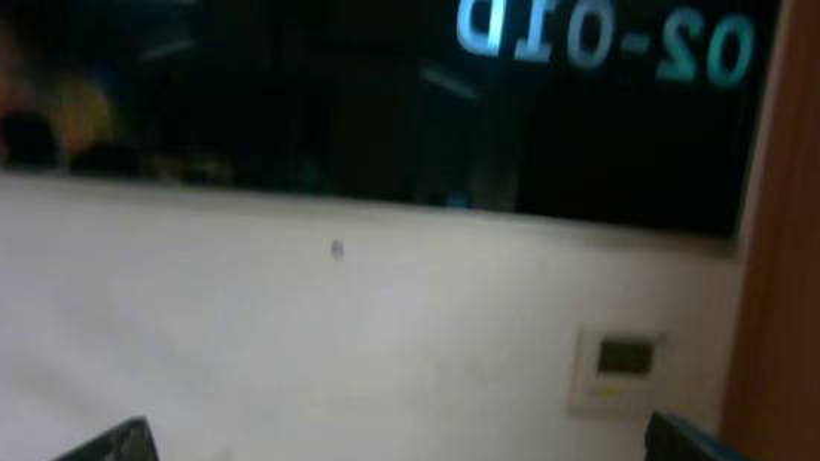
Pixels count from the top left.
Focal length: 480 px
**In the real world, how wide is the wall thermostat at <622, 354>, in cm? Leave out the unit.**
11.8

